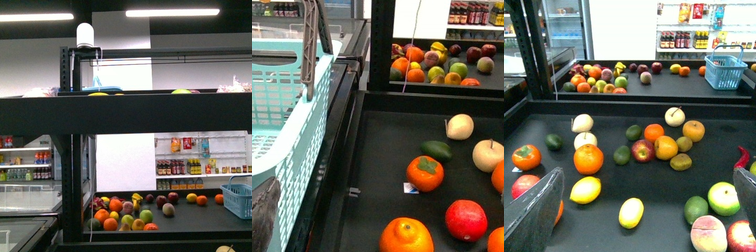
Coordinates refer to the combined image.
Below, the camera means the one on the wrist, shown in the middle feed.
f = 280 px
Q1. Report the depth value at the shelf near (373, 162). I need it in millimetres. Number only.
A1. 759

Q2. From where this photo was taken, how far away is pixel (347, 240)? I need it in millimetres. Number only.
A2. 538

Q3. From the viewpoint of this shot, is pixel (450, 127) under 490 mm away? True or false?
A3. False.

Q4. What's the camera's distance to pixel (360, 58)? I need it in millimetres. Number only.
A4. 1056

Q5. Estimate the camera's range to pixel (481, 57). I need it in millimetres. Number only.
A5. 1563

